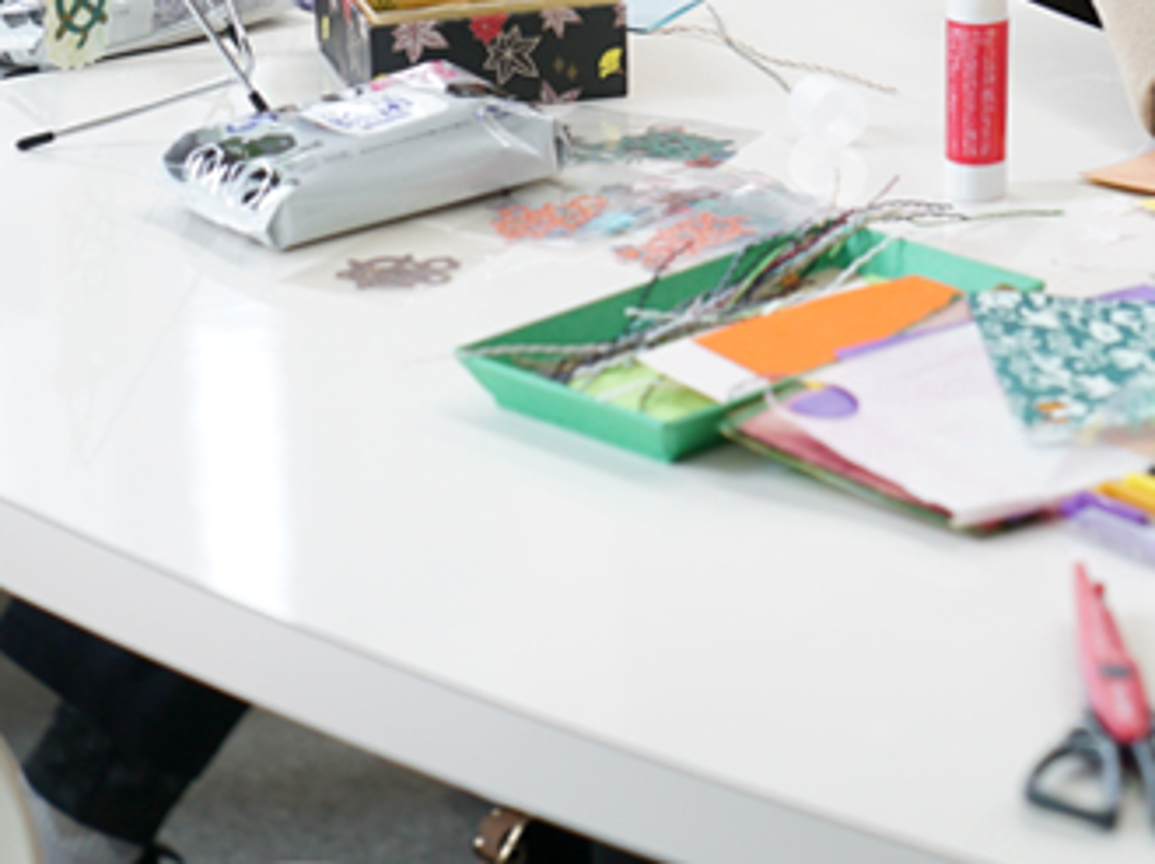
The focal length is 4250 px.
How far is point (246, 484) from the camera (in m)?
1.601
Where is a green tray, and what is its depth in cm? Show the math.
Location: (659, 397)
Edges: (498, 397), (1037, 278)
Size in pixels = sqrt((1037 - 498)^2 + (397 - 278)^2) = 552 px
Physical size: about 21.3 cm
Distance from the camera = focal length * physical size / size in pixels = 4250 * 21.3 / 552 = 164.0 cm
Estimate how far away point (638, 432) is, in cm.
161.8
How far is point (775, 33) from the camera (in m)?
2.061
